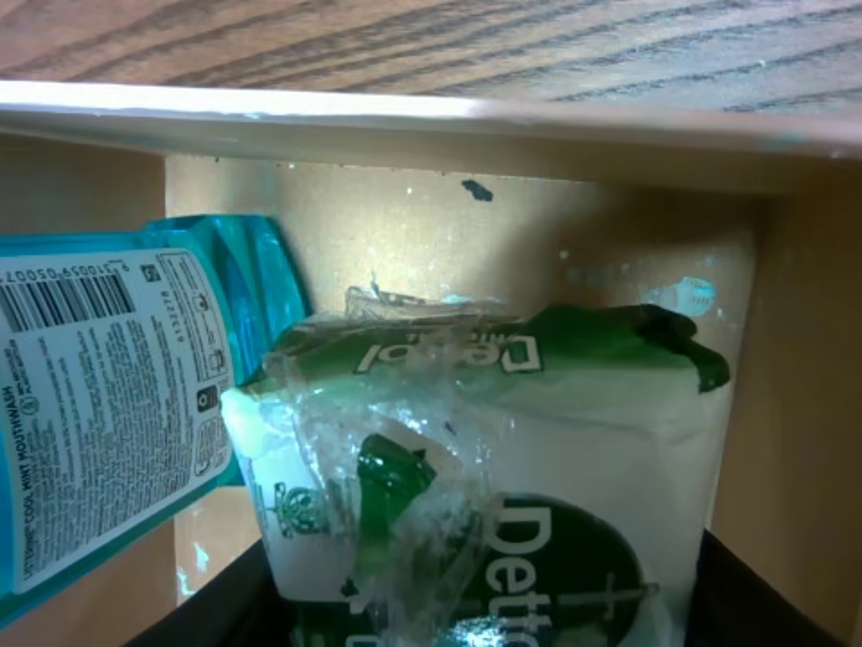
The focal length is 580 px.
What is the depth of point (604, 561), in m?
0.064
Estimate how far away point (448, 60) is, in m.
0.164
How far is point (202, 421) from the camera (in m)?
0.136
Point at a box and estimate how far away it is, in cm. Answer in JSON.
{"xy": [582, 216], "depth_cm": 16.0}
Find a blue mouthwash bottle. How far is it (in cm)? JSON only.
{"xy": [90, 331], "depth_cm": 11.0}
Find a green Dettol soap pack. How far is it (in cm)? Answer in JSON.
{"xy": [478, 452], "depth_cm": 6.3}
